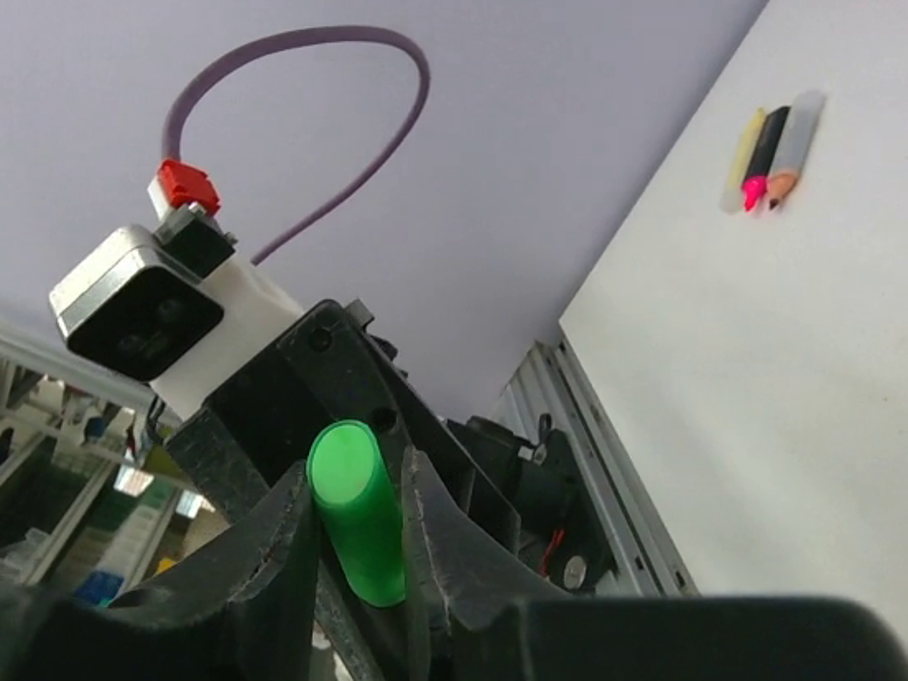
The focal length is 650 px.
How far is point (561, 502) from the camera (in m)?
0.583
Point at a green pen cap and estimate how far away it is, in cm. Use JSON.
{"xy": [354, 495], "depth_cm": 12.8}
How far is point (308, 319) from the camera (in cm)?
20.1
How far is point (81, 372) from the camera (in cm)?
82.2
